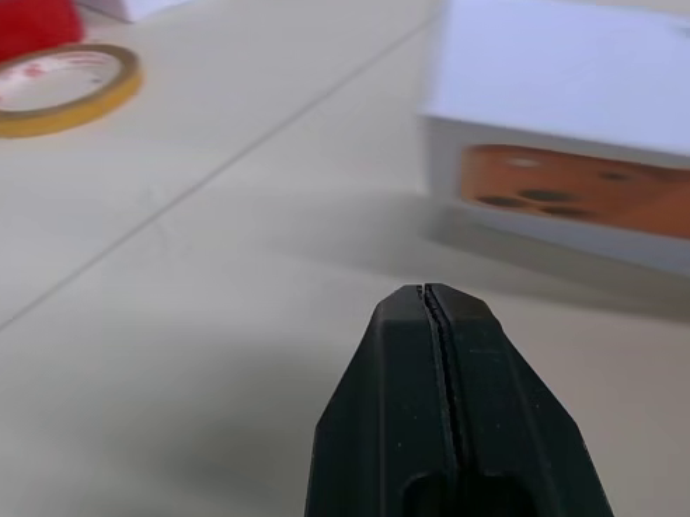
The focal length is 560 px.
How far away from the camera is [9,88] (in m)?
0.376

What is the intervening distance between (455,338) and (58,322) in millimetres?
198

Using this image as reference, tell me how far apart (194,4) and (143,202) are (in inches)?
10.98

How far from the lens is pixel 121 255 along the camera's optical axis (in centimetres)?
24.8

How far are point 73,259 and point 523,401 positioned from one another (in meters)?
0.233

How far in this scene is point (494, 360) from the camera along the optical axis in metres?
0.069

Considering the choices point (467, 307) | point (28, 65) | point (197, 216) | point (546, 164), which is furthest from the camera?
point (28, 65)

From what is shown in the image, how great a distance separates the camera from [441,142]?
184 mm

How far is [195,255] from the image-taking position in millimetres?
242

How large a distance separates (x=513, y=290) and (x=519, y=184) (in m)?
0.043

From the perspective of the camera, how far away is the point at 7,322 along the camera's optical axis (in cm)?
22.6

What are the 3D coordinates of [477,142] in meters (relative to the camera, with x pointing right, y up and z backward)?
(0.043, 0.038, -0.178)

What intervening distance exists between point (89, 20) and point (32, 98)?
14.1cm

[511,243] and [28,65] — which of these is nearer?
[511,243]

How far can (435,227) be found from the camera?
0.237m

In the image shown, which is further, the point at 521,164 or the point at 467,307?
the point at 521,164

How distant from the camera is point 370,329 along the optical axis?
0.251 feet

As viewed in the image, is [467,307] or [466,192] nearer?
[467,307]

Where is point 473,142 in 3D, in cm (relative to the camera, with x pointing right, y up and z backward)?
(4.2, 3.8, -17.8)

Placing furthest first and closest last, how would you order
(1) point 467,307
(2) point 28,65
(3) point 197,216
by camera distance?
(2) point 28,65 → (3) point 197,216 → (1) point 467,307

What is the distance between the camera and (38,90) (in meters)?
0.376

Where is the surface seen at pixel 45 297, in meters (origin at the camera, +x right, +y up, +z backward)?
(-0.124, -0.016, -0.234)
